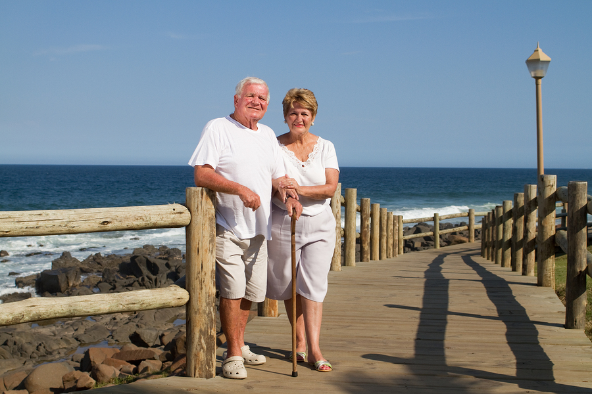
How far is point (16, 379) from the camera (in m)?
5.961
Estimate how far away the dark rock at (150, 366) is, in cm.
603.1
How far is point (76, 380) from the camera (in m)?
5.613
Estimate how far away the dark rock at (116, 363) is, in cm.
624.6
